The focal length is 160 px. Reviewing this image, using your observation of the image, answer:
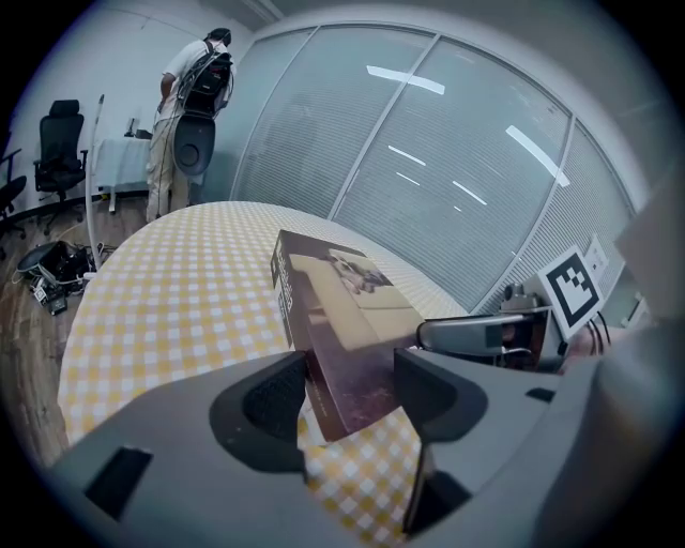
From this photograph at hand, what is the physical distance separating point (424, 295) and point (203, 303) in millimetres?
538

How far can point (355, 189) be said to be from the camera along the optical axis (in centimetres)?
92.6

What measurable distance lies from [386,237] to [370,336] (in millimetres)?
884

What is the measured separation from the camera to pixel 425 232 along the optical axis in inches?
33.69

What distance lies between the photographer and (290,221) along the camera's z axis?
485 millimetres

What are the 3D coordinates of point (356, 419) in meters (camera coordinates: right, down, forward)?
(0.007, 0.079, 0.070)

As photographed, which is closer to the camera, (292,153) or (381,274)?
(381,274)

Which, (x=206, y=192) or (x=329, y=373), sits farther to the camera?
(x=206, y=192)

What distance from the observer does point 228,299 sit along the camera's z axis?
15.8cm

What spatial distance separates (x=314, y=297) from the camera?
11.8cm

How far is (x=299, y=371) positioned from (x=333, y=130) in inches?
49.69

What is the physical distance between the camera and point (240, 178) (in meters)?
1.219

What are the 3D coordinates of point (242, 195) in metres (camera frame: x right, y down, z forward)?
(-0.938, -0.718, 1.257)

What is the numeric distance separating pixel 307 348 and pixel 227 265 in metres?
0.183

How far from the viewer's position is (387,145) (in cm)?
78.3

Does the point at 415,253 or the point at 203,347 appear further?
the point at 415,253

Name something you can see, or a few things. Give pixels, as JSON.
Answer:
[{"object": "person", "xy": [165, 141]}]

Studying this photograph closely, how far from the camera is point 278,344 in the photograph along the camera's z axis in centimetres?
14.7
